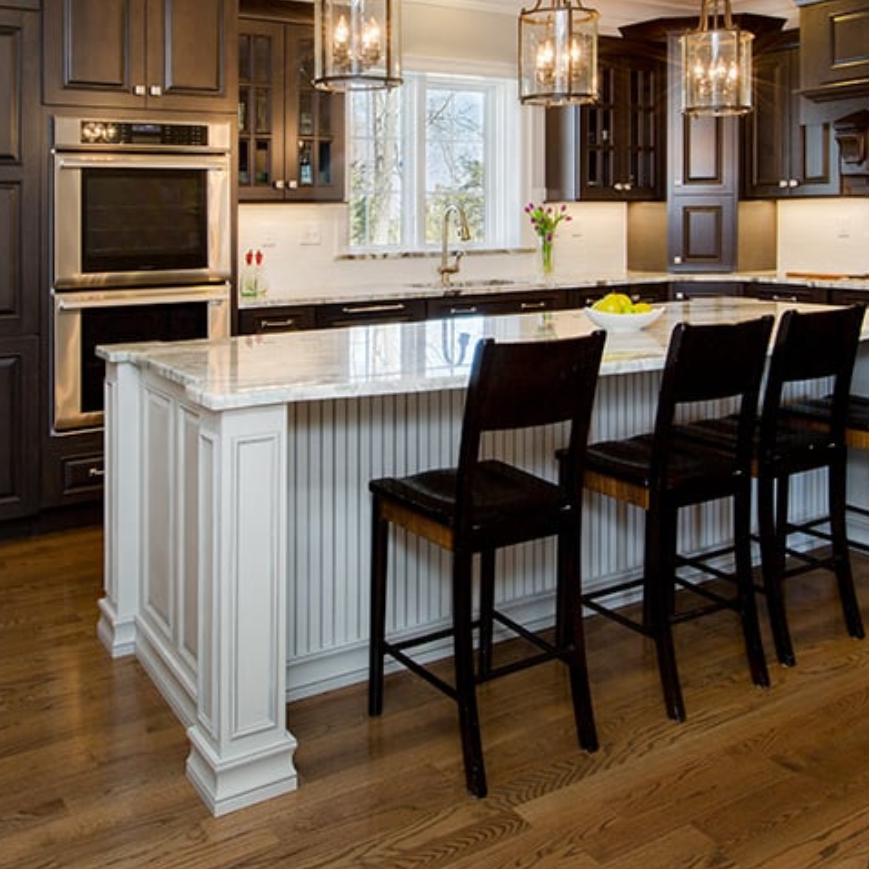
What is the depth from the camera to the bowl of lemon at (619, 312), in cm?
339.5
